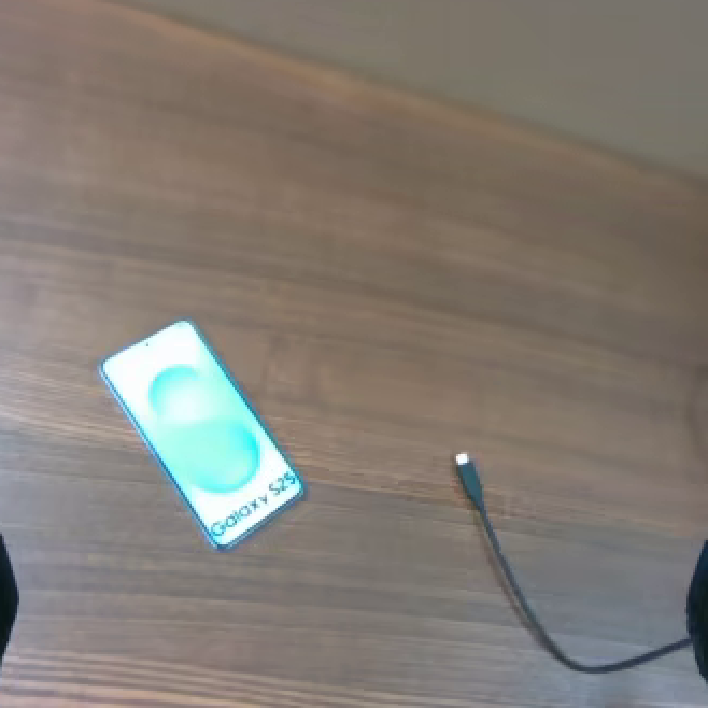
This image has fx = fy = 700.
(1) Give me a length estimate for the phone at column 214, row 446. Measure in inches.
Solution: 5.8 in
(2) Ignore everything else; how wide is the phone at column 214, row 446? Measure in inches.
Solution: 2.7 in
